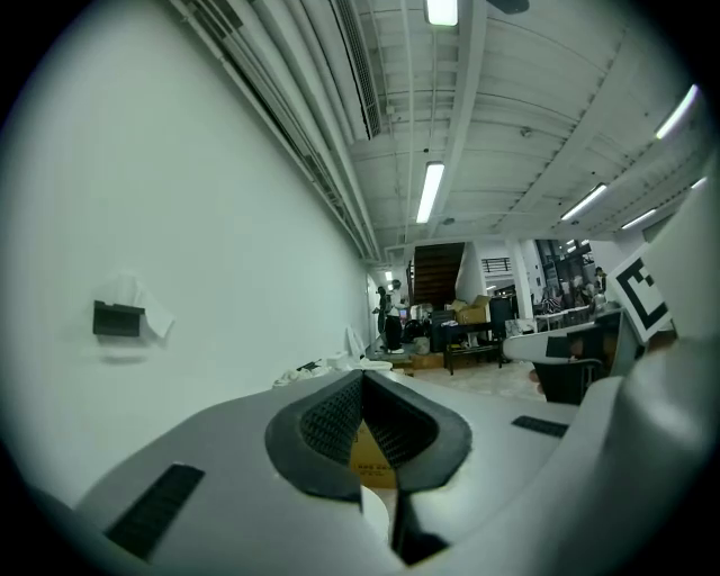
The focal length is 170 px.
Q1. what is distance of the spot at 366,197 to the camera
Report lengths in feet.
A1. 8.2

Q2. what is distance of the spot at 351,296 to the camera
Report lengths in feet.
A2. 10.1

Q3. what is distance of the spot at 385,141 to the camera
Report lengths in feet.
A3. 5.0

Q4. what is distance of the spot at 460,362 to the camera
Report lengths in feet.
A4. 9.2

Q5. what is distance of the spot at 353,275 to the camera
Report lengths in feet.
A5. 11.1

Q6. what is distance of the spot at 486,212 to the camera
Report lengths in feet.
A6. 8.7

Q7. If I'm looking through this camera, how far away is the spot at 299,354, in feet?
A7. 4.3

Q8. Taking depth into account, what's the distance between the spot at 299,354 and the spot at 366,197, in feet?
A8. 7.8

